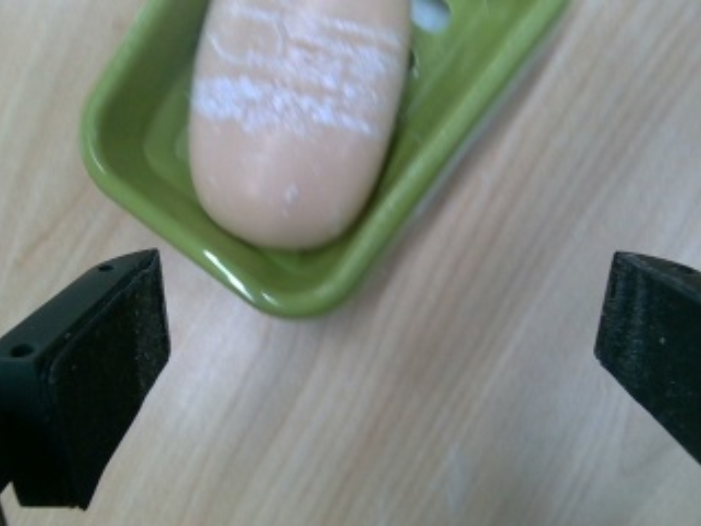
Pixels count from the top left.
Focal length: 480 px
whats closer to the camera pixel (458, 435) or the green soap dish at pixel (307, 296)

the green soap dish at pixel (307, 296)

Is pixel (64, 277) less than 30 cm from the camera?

yes

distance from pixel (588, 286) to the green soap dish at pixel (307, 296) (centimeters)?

9.5 cm

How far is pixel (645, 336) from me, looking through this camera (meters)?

0.087 m

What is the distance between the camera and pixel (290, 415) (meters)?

0.172 m

